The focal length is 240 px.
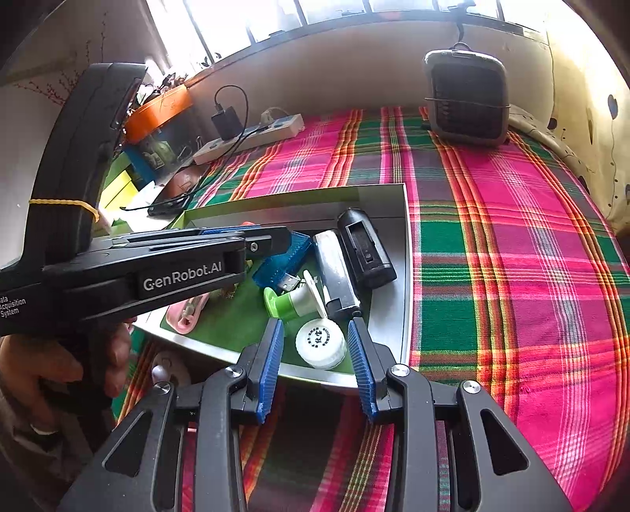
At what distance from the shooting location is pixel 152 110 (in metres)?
0.404

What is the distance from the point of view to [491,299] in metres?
0.128

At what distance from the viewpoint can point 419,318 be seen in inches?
5.49

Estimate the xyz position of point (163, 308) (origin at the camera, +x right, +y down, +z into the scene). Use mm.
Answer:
(-150, 44, 207)

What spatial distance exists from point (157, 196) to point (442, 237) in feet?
1.388

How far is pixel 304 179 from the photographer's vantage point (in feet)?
0.912

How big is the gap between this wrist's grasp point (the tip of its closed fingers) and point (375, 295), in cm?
5.1

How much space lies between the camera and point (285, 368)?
0.142 metres

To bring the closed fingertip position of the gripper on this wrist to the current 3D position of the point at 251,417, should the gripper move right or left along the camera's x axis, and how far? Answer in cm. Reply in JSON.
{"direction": "left", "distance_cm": 2.1}

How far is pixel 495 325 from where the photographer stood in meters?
0.117

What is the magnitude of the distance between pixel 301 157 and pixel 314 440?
0.332 metres

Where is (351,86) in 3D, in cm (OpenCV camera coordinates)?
(7.9, -37.5, 40.4)

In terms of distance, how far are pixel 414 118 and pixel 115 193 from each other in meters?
0.673

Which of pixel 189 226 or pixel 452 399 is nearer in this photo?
pixel 452 399

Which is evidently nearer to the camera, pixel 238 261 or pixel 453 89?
pixel 238 261

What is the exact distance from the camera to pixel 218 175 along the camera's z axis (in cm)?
38.3

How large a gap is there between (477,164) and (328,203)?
0.192 meters

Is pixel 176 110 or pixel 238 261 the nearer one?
pixel 238 261

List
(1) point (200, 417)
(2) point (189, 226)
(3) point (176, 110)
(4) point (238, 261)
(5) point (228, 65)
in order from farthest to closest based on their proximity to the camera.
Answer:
(3) point (176, 110)
(5) point (228, 65)
(2) point (189, 226)
(4) point (238, 261)
(1) point (200, 417)

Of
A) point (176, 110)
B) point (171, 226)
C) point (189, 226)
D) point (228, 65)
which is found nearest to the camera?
point (189, 226)

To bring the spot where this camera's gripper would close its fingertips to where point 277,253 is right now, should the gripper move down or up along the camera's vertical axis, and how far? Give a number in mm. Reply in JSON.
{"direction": "up", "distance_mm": 43}

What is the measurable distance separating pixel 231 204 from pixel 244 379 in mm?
190

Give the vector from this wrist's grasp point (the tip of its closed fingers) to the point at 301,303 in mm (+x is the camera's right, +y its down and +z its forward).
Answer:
(-8, -13, 12)

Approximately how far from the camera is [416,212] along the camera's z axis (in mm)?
197

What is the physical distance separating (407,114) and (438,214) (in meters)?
0.295

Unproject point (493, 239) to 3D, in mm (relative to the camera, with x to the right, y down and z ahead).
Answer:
(145, -20, 156)

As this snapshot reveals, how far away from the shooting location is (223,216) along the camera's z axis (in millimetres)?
242
